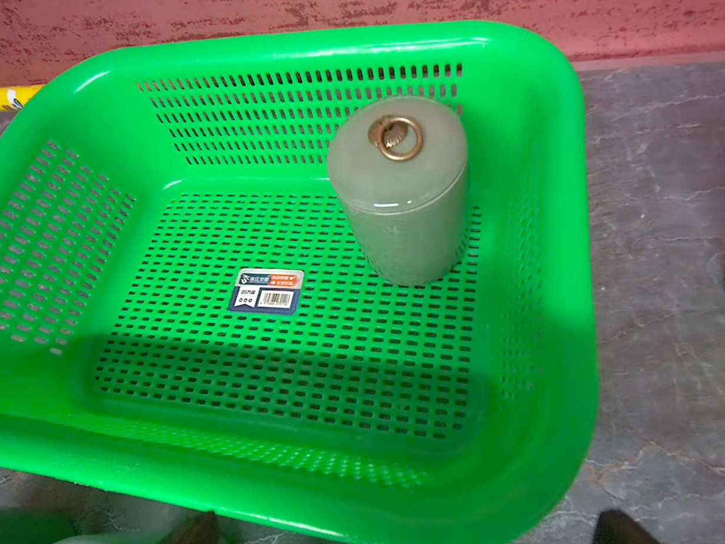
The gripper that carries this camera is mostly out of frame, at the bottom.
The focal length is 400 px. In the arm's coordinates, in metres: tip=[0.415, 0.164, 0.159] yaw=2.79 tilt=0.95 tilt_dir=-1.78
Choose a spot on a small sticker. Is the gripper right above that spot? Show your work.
Small sticker: at (266, 292)
Spot straight below the gripper: (425, 534)
Offset right in the image ≈ -0.129 m
Offset up in the image ≈ 0.148 m
Image right, in the arm's axes = (cos(yaw), sin(yaw)) = (cos(2.79), sin(2.79)) = (-0.939, 0.344)
Image up, in the arm's axes = (-sin(yaw), cos(yaw)) = (-0.344, -0.939)
Move = offset right · image right + offset up · image up = -0.129 · (-0.939, 0.344) + 0.148 · (-0.344, -0.939) = (0.070, -0.183) m
Goal = tip + move = (0.415, 0.164) + (0.070, -0.183) = (0.485, -0.019) m
Length of the move = √(0.070² + (-0.183)²) = 0.196 m
Lined up (within 0.02 m)? 0.196 ≥ 0.02, so no
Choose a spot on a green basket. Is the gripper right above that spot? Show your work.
Green basket: at (388, 419)
Spot straight below the gripper: (425, 534)
Offset right in the image ≈ -0.035 m
Offset up in the image ≈ 0.060 m
Image right, in the arm's axes = (cos(yaw), sin(yaw)) = (cos(2.79), sin(2.79)) = (-0.939, 0.344)
Image up, in the arm's axes = (-sin(yaw), cos(yaw)) = (-0.344, -0.939)
Move = offset right · image right + offset up · image up = -0.035 · (-0.939, 0.344) + 0.060 · (-0.344, -0.939) = (0.012, -0.068) m
Goal = tip + move = (0.415, 0.164) + (0.012, -0.068) = (0.427, 0.096) m
Length of the move = √(0.012² + (-0.068)²) = 0.069 m
Lined up (within 0.02 m)? 0.069 ≥ 0.02, so no
